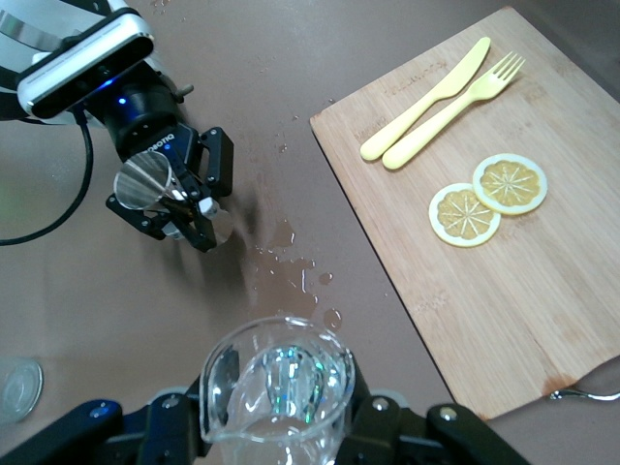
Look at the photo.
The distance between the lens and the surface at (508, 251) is 12 inches.
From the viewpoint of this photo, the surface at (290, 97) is 18 inches away.
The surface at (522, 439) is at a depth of 11 inches.
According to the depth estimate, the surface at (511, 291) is 11 inches from the camera.
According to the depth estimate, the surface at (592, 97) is 13 inches from the camera.
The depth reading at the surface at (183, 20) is 23 inches.
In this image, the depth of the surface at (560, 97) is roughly 13 inches.
